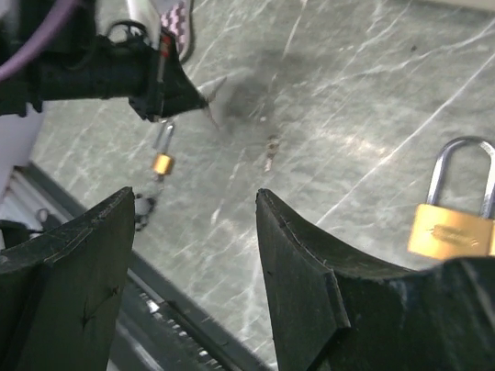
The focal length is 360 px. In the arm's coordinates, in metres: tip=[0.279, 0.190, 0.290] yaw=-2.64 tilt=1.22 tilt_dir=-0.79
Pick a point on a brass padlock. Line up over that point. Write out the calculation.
Brass padlock: pixel (444, 234)
Where the gripper would land: (368, 225)
Offset right in the picture ≈ 0.066 m
Offset up in the picture ≈ -0.011 m
Picture right, in the arm's axes = (cos(yaw), sin(yaw)) = (cos(-2.64), sin(-2.64)) = (-0.877, -0.481)
Picture up, in the arm's axes = (-sin(yaw), cos(yaw)) = (0.481, -0.877)
Move = offset right · picture right + offset up · picture up = 0.066 · (-0.877, -0.481) + (-0.011) · (0.481, -0.877) = (-0.063, -0.022) m
Target = tip + move = (0.279, 0.190) + (-0.063, -0.022) = (0.216, 0.168) m
Length of the move = √((-0.063)² + (-0.022)²) = 0.067 m
Lined up to begin with (within 0.02 m)? 0.067 ≥ 0.02, so no
